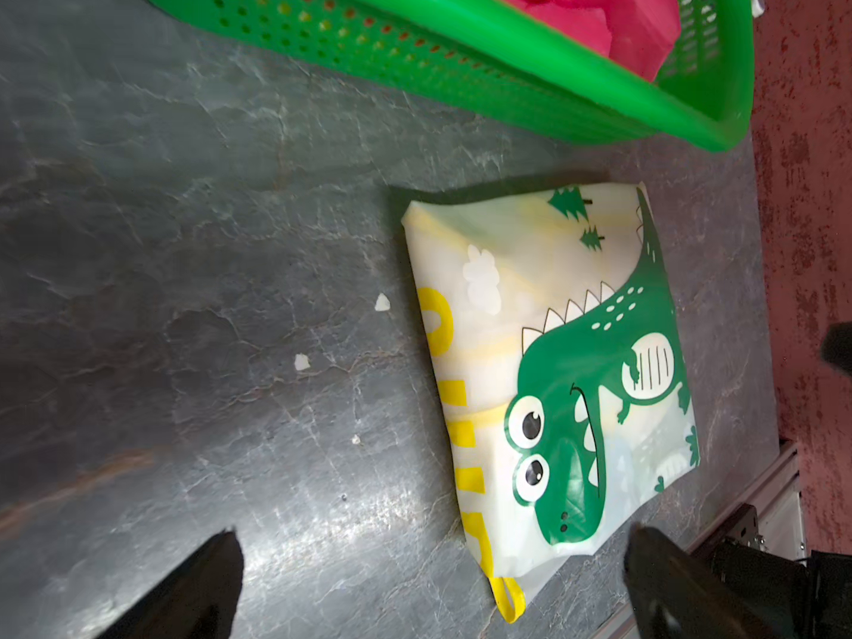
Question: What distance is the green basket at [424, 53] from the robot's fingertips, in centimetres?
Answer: 17.0 cm

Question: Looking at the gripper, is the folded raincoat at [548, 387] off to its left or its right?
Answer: Right

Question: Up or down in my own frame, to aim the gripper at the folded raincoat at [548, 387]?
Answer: Down

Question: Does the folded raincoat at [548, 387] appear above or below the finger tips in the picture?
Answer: Above

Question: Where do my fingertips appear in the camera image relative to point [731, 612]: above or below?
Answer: Above

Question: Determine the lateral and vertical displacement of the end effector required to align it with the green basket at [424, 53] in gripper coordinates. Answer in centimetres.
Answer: Left by 0.4 cm; up by 10.6 cm

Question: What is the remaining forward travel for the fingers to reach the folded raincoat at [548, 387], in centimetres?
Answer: 11.9 cm

